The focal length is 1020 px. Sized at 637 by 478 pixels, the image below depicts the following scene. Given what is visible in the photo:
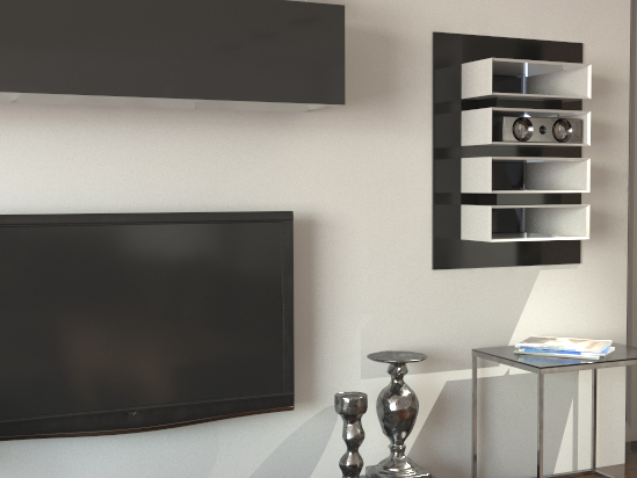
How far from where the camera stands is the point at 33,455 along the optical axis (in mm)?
3353

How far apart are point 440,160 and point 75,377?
1.56 m

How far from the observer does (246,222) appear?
345 cm

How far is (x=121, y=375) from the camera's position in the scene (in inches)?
130

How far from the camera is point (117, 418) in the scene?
130 inches

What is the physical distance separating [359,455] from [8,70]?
1675mm

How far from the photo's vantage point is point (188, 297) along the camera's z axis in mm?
3390

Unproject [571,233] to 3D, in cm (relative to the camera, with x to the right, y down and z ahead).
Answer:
(101, -2, 401)

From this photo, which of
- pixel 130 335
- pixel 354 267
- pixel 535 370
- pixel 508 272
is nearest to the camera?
pixel 130 335

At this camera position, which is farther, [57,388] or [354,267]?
[354,267]

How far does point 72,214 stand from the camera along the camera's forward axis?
3228mm

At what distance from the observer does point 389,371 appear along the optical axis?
3638mm

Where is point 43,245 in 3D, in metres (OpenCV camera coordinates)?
(-0.85, 0.02, 3.20)

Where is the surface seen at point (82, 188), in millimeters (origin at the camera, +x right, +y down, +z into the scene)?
(-766, -164, 3375)

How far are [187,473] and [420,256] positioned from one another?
1172 millimetres

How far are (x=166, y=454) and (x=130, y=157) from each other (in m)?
1.02

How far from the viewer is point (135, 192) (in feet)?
11.3

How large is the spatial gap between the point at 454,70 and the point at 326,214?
29.9 inches

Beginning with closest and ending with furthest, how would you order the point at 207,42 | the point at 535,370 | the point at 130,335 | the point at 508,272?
the point at 207,42, the point at 130,335, the point at 535,370, the point at 508,272

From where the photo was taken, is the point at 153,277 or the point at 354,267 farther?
the point at 354,267

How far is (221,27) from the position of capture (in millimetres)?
3136

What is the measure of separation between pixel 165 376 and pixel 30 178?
0.77 m
